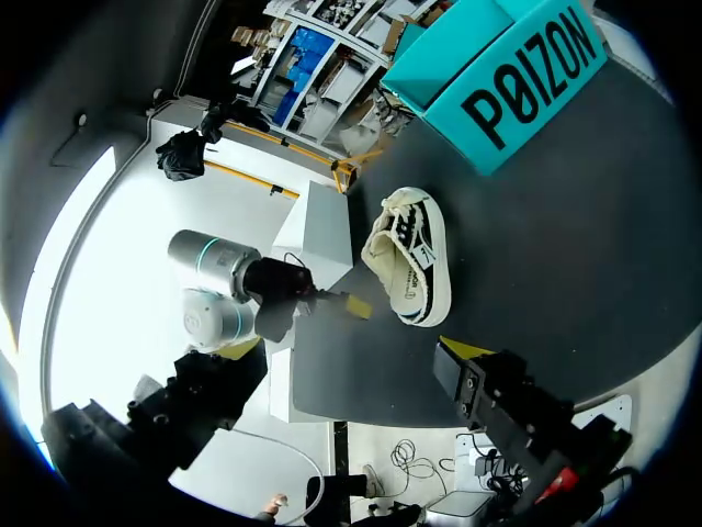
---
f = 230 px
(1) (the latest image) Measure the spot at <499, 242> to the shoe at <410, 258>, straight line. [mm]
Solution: 129
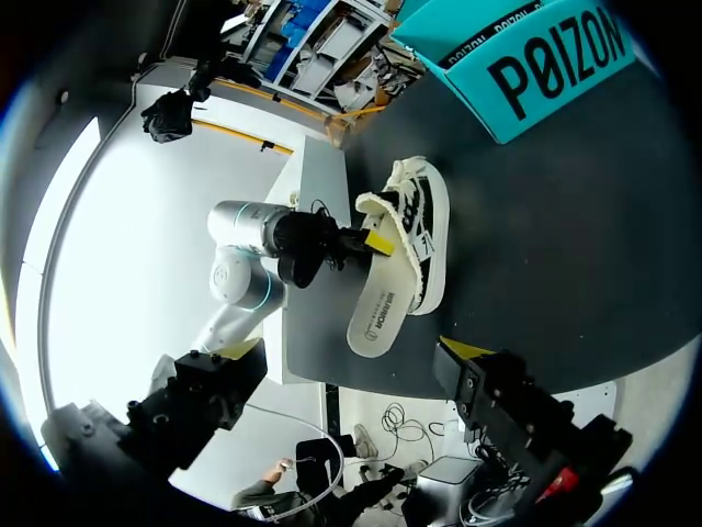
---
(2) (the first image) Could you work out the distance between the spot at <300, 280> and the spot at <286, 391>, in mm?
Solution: 1071
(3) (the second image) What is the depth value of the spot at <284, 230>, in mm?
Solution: 345
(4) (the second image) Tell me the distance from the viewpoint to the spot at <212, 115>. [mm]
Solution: 1588
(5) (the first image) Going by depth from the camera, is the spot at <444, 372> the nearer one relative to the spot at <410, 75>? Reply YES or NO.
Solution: YES
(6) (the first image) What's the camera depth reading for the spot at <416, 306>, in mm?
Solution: 314
